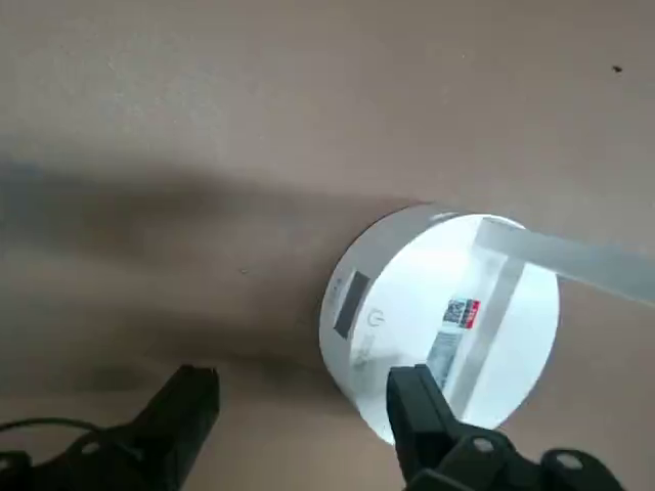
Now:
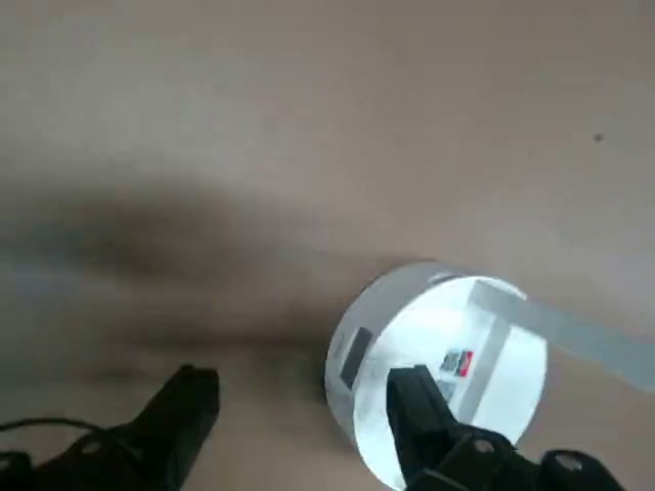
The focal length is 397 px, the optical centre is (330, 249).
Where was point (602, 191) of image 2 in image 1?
[622, 127]
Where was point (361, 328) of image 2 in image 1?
[358, 273]
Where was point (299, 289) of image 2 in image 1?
[288, 234]
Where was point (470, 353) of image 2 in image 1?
[476, 302]
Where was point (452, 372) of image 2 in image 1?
[457, 323]
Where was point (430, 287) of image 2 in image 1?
[432, 226]
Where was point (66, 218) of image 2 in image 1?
[16, 150]
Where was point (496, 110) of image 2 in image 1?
[506, 31]
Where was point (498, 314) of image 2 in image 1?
[510, 254]
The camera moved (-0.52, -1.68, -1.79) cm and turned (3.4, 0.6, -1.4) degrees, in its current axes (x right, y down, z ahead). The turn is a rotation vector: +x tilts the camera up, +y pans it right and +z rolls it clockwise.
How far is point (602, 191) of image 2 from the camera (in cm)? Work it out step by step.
In image 1: (622, 127)
Lens distortion: small
With the camera's turn undone = (622, 127) rotated by (-3.4, -0.6, 1.4) degrees = (614, 160)
Disparity in y = 160 - 191 = -31 px
Pixels from centre = 160 - 249 = -89 px
Depth = (focal length * move down - pixels from centre * move ahead) / disparity = (397 * (-1.68) - (-89) * (-1.79)) / (-31) = (-666.96 - 159.31) / (-31) = -826.27 / (-31) = 26.7 cm
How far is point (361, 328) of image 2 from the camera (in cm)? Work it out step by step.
In image 1: (358, 273)
Lens distortion: small
With the camera's turn undone = (358, 273) rotated by (-3.4, -0.6, 1.4) degrees = (353, 297)
Disparity in y = 297 - 328 = -31 px
Pixels from centre = 297 - 249 = 48 px
Depth = (focal length * move down - pixels from centre * move ahead) / disparity = (397 * (-1.68) - 48 * (-1.79)) / (-31) = (-666.96 - (-85.92)) / (-31) = -581.04 / (-31) = 18.7 cm
